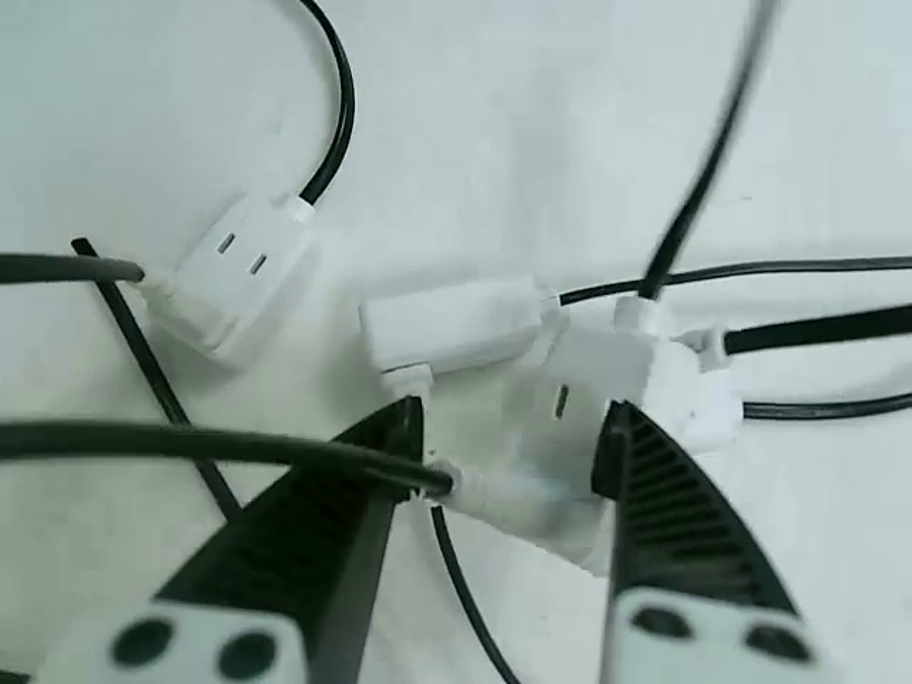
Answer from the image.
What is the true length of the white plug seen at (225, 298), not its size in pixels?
5.1 cm.

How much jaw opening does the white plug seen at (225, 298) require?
3.4 cm.

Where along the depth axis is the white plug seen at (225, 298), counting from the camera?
18.8 cm.

